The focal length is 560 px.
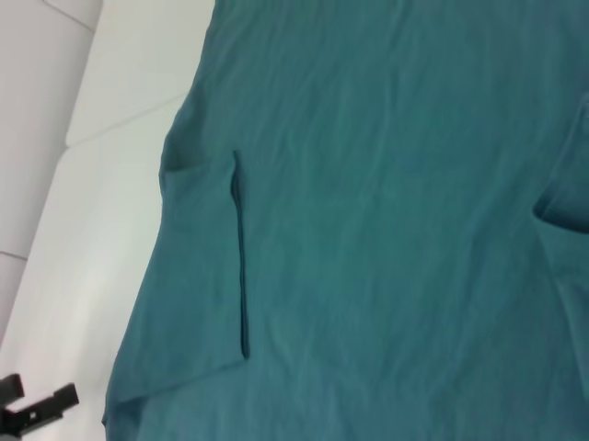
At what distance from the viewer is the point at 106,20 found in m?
0.86

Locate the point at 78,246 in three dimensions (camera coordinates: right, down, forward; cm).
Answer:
(-26.7, 2.9, 67.6)

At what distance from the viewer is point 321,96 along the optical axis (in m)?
0.42

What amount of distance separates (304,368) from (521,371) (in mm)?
138

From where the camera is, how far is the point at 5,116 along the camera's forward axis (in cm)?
80.5

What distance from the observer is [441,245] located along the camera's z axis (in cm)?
30.5

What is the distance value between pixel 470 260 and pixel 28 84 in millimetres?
758

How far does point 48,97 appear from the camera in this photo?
0.84m

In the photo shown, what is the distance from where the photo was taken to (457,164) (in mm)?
314

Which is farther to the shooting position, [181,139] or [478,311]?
[181,139]

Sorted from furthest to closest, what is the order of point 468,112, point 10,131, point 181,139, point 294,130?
point 10,131 → point 181,139 → point 294,130 → point 468,112

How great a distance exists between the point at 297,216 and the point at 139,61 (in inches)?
16.78

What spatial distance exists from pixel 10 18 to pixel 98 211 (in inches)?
14.29

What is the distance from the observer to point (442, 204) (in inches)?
12.34

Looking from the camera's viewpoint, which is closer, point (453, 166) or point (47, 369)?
point (453, 166)

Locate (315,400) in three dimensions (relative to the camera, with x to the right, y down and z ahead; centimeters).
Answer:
(0.9, 10.7, 33.6)

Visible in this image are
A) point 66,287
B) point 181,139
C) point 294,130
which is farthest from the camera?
point 66,287

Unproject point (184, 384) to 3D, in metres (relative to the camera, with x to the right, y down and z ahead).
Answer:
(-0.089, 0.125, 0.433)

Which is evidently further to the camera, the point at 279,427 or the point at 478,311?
the point at 279,427

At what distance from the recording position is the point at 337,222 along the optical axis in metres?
0.37

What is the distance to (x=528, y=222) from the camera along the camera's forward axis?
0.898ft

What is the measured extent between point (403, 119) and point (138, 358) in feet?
0.97

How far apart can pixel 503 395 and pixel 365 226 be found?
0.430 feet
